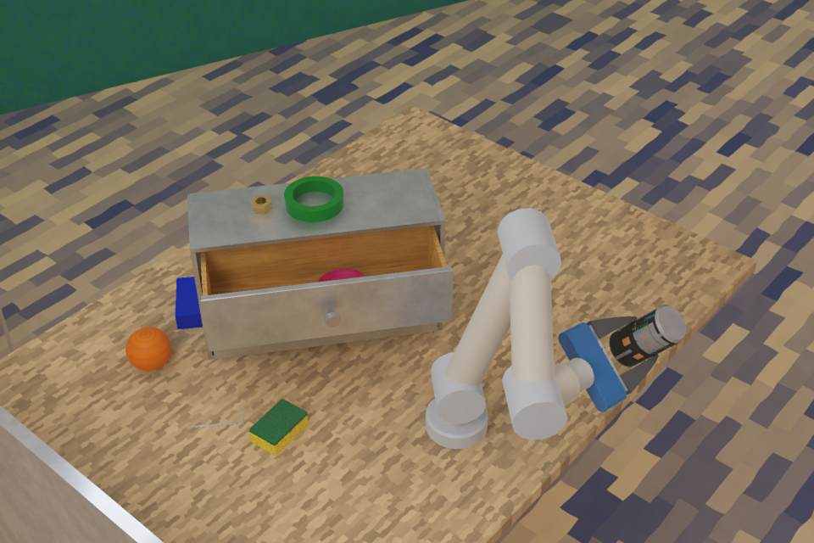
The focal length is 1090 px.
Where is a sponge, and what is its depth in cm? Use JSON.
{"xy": [278, 427], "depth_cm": 185.1}
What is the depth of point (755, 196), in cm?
367.5
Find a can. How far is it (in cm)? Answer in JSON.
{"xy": [648, 336], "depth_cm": 175.5}
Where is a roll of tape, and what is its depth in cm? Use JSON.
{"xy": [318, 210], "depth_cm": 189.4}
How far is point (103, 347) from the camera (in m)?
2.047
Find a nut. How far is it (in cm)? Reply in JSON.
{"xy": [261, 204], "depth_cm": 191.9}
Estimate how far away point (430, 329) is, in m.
2.058
